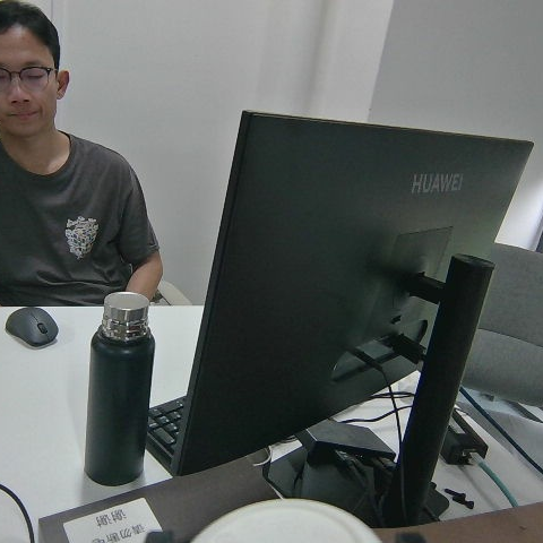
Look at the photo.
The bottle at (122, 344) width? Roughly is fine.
7 centimetres.
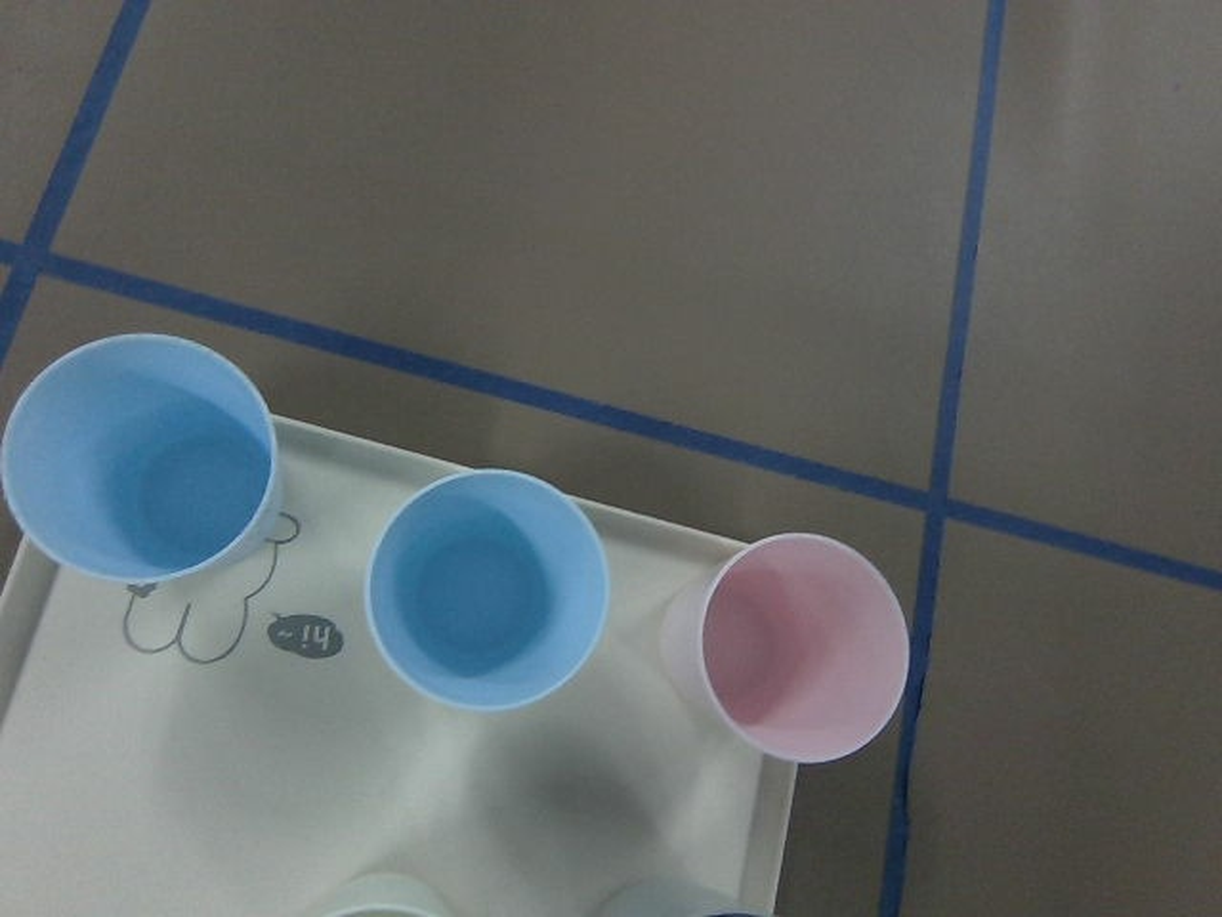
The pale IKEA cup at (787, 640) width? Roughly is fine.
8 centimetres.
